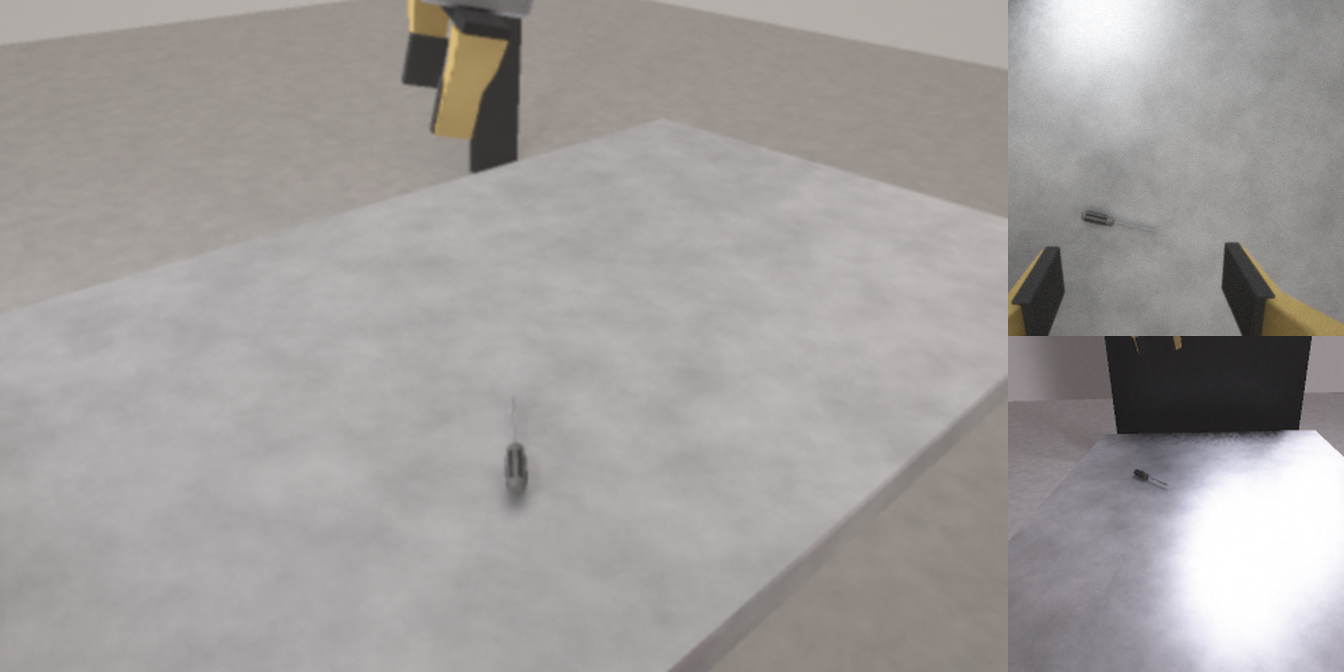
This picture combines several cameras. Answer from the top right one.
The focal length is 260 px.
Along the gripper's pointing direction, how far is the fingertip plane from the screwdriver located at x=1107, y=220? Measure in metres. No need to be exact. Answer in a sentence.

The forward offset of the screwdriver located at x=1107, y=220 from the gripper's fingertips along the tool axis is 0.20 m.

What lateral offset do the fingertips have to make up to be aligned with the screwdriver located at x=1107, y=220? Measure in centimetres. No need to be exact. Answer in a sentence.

The lateral shift required before the jaws line up with the screwdriver located at x=1107, y=220 is 4 cm to the left.

